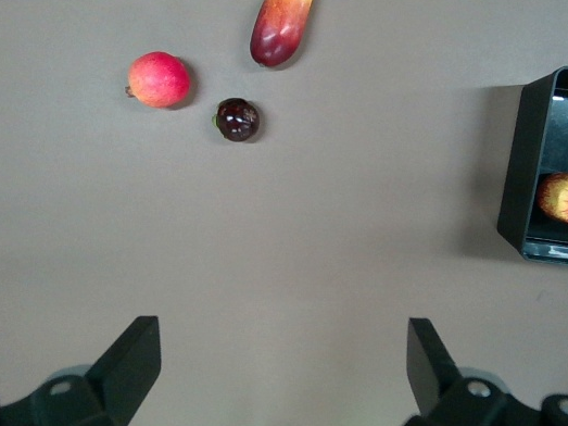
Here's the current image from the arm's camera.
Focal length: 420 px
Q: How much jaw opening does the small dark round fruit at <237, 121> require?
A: 6.2 centimeters
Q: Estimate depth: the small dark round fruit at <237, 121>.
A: 56.9 centimeters
